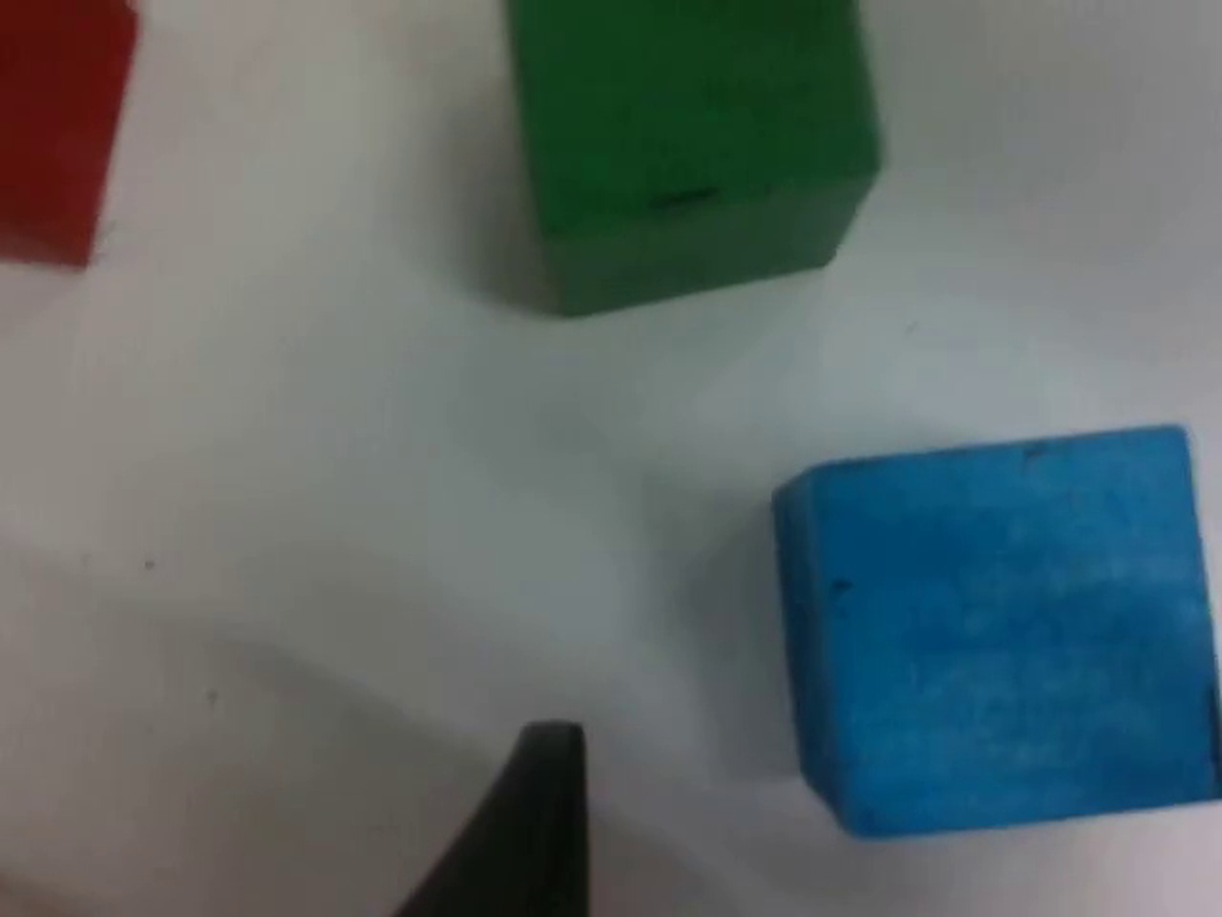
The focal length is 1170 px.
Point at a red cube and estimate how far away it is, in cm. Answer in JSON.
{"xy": [60, 127], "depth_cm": 19.8}
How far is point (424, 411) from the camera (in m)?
0.208
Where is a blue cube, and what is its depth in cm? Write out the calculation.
Location: (1003, 631)
Endpoints: (978, 447), (1019, 823)
Apparent span = √((1019 - 978)² + (823 - 447)²) = 378 px
Real span ≈ 4.9 cm
Depth = focal length × real span / apparent span = 1170 × 4.9 / 378 = 15.2 cm
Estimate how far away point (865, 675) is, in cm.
15.4
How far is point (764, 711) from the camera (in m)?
0.200
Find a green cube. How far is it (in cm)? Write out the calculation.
Location: (676, 146)
Endpoints: (526, 161), (875, 102)
Apparent span = √((875 - 526)² + (161 - 102)²) = 354 px
Real span ≈ 4.9 cm
Depth = focal length × real span / apparent span = 1170 × 4.9 / 354 = 16.2 cm
